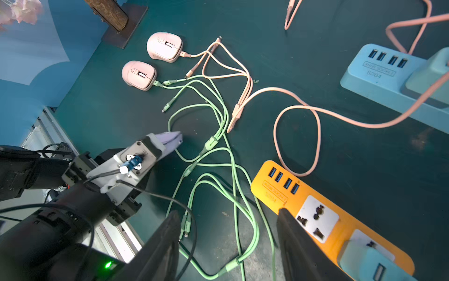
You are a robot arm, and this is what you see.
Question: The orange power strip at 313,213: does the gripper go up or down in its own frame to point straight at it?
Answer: down

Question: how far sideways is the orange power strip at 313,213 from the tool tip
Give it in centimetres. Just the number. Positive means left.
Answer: -10

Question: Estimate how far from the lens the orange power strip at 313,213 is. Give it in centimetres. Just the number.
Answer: 18

